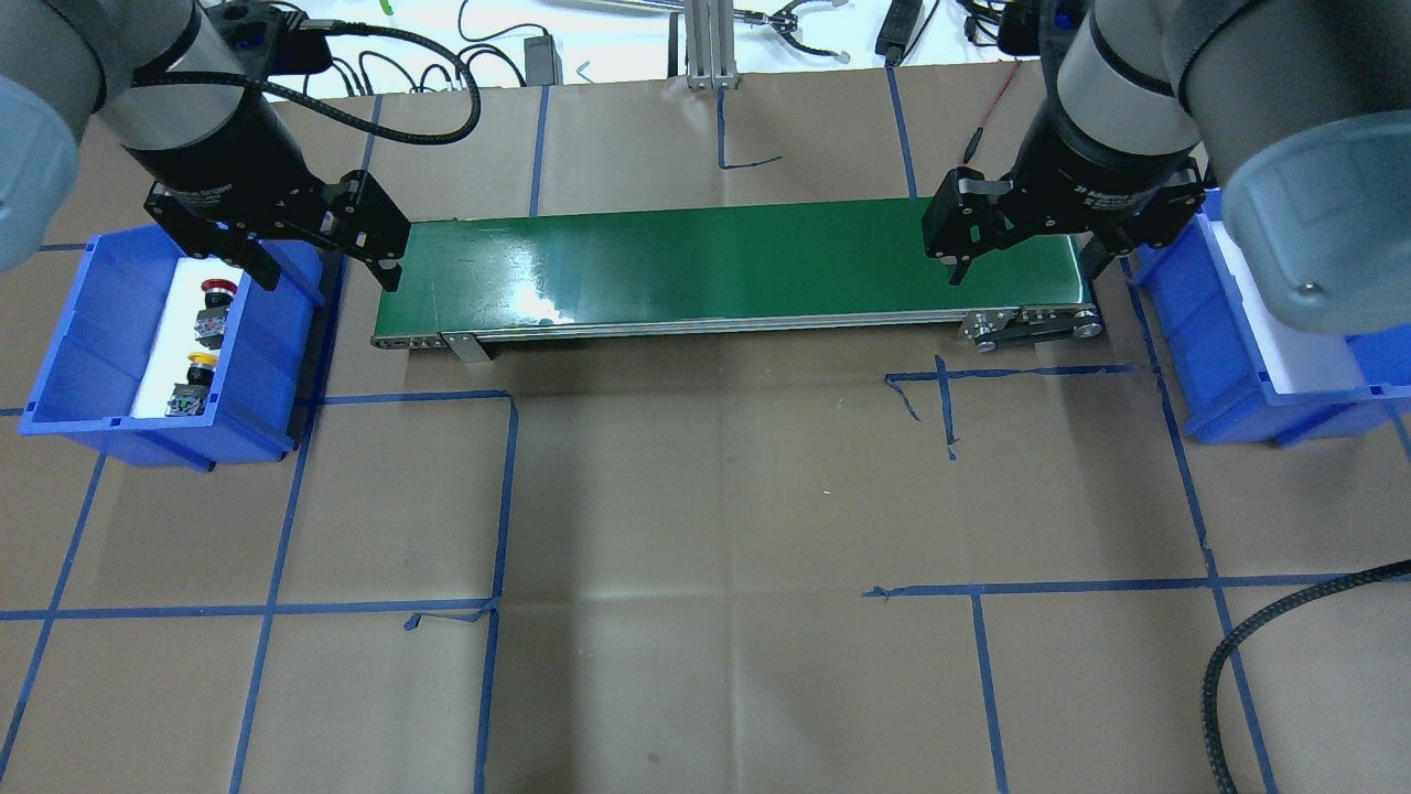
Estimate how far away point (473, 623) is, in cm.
78.9
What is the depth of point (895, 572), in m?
0.788
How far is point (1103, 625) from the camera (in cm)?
75.7
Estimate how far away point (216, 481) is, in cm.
87.1
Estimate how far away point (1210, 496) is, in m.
0.802
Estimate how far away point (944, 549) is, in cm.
79.7
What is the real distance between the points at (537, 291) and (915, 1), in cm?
80.6
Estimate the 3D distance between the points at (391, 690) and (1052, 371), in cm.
78.0
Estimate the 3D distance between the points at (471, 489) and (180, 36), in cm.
55.8
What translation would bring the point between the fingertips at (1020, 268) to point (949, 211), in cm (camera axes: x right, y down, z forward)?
-7.4, -2.1, -8.0
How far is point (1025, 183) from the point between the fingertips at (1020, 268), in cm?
12.3
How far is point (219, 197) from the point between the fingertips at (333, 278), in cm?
14.0
